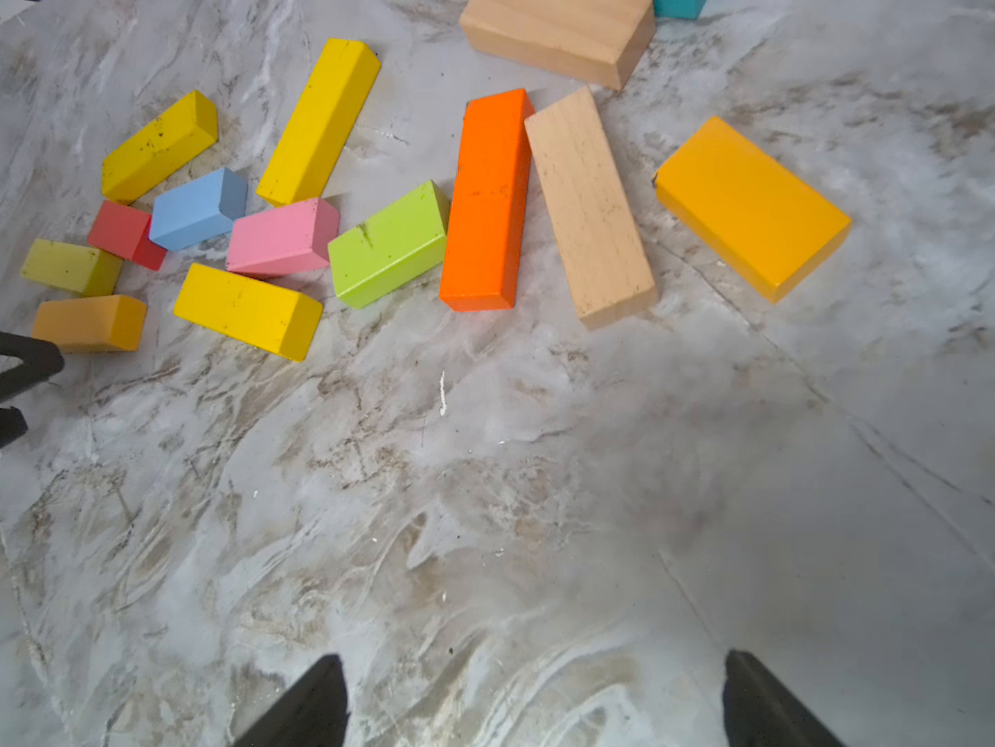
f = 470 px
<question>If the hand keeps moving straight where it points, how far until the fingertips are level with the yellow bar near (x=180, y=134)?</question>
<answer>approx. 10.6 inches</answer>
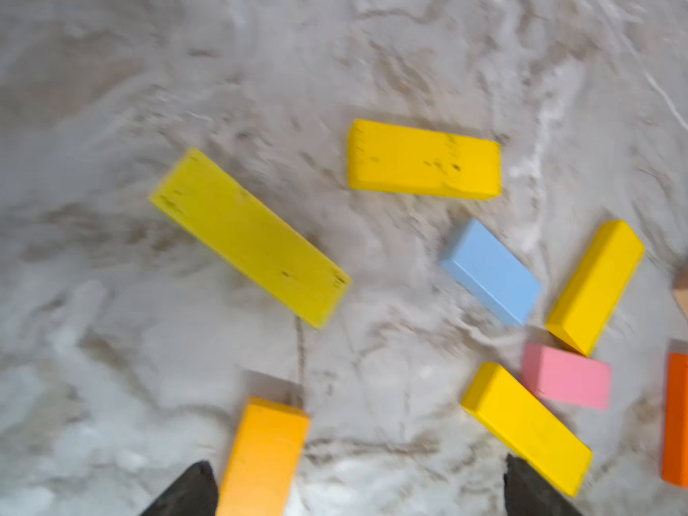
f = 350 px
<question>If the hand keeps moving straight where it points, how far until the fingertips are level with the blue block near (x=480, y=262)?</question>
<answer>approx. 4.8 inches</answer>
